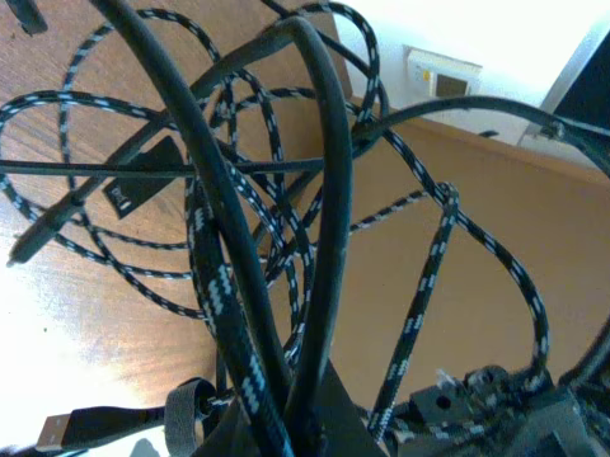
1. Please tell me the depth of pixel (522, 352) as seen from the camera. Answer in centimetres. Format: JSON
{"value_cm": 77.2}
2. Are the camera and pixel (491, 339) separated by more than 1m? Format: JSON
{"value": false}
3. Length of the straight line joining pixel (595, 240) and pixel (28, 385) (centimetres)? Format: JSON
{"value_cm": 93.2}
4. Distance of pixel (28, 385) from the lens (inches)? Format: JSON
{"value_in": 17.0}
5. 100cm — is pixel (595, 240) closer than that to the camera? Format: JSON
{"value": true}
